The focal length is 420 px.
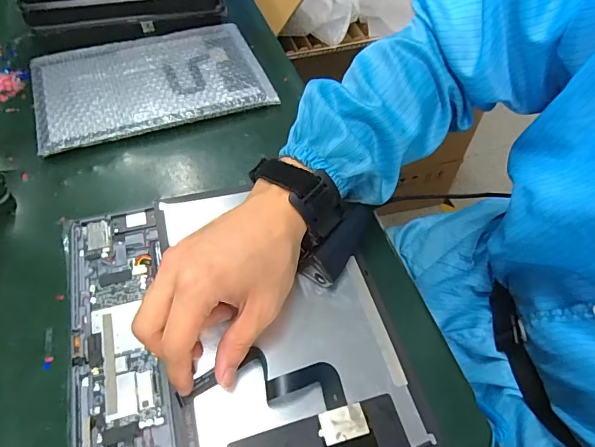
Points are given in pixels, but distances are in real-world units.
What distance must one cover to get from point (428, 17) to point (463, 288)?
27.8 centimetres

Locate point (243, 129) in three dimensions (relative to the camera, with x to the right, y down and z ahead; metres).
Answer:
(-0.063, -0.110, 0.493)

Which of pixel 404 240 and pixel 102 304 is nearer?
pixel 102 304

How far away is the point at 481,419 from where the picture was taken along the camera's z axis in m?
0.320

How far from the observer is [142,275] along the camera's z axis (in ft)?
1.141

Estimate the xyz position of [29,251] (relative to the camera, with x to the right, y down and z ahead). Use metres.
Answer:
(-0.248, 0.026, 0.389)

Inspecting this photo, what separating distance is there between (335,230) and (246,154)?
0.589 ft

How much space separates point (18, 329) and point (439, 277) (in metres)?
0.421

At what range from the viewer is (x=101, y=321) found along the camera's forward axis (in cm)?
32.4

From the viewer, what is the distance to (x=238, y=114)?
0.505 meters

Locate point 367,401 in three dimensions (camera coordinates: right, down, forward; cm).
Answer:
(4.9, 12.4, 29.5)

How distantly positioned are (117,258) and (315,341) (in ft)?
0.593

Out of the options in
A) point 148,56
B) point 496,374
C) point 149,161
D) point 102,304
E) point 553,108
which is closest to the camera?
point 553,108

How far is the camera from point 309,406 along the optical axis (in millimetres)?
291

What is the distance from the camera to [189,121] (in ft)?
1.588

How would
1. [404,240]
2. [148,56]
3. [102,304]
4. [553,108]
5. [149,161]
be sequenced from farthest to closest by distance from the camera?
1. [404,240]
2. [148,56]
3. [149,161]
4. [102,304]
5. [553,108]

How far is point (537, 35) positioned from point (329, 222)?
0.634ft

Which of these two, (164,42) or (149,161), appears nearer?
(149,161)

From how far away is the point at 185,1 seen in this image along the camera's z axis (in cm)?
57.9

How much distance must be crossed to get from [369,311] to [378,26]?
0.711 metres

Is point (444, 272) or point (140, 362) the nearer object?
point (140, 362)

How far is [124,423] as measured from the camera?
286 mm

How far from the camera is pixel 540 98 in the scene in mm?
348
